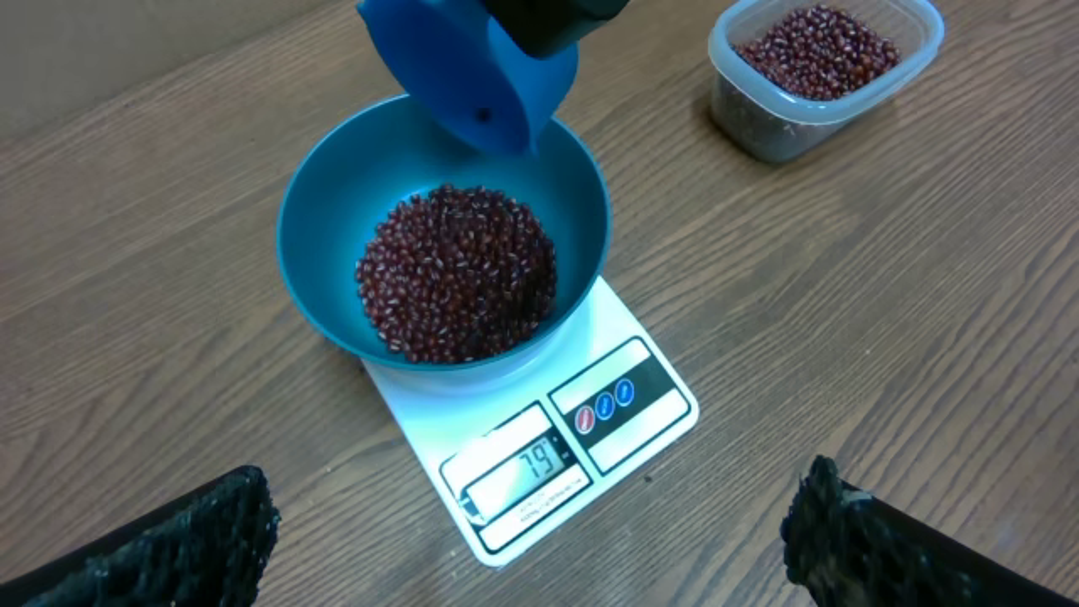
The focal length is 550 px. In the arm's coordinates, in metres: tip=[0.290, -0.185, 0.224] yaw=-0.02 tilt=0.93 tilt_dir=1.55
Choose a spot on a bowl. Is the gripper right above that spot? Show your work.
Bowl: at (388, 157)
Where the gripper would land: (533, 556)
Error right in the image ≈ -0.090 m
Error up in the image ≈ 0.213 m
Image right, in the arm's axes = (cos(yaw), sin(yaw)) = (cos(-0.02), sin(-0.02)) = (1.000, -0.020)
Image up, in the arm's axes = (-sin(yaw), cos(yaw)) = (0.020, 1.000)
Move = error right * image right + error up * image up = -0.090 * (1.000, -0.020) + 0.213 * (0.020, 1.000) = (-0.086, 0.215) m
Goal = tip + move = (0.290, -0.185) + (-0.086, 0.215) = (0.204, 0.030) m
Distance to move = sqrt((-0.086)^2 + 0.215^2) = 0.232 m
Lined up (within 0.02 m)? 0.232 >= 0.02, so no
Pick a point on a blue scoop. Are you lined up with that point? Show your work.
Blue scoop: at (489, 73)
Where the gripper would land: (533, 556)
Error right in the image ≈ -0.020 m
Error up in the image ≈ 0.165 m
Image right, in the arm's axes = (cos(yaw), sin(yaw)) = (cos(-0.02), sin(-0.02)) = (1.000, -0.020)
Image up, in the arm's axes = (-sin(yaw), cos(yaw)) = (0.020, 1.000)
Move = error right * image right + error up * image up = -0.020 * (1.000, -0.020) + 0.165 * (0.020, 1.000) = (-0.017, 0.165) m
Goal = tip + move = (0.290, -0.185) + (-0.017, 0.165) = (0.273, -0.020) m
Distance to move = sqrt((-0.017)^2 + 0.165^2) = 0.166 m
Lined up (within 0.02 m)? 0.166 >= 0.02, so no
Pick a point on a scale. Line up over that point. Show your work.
Scale: at (533, 427)
Where the gripper would land: (533, 556)
Error right in the image ≈ -0.001 m
Error up in the image ≈ 0.067 m
Image right, in the arm's axes = (cos(yaw), sin(yaw)) = (cos(-0.02), sin(-0.02)) = (1.000, -0.020)
Image up, in the arm's axes = (-sin(yaw), cos(yaw)) = (0.020, 1.000)
Move = error right * image right + error up * image up = -0.001 * (1.000, -0.020) + 0.067 * (0.020, 1.000) = (0.000, 0.067) m
Goal = tip + move = (0.290, -0.185) + (0.000, 0.067) = (0.290, -0.118) m
Distance to move = sqrt(0.000^2 + 0.067^2) = 0.067 m
Lined up already (within 0.02 m)? 0.067 >= 0.02, so no
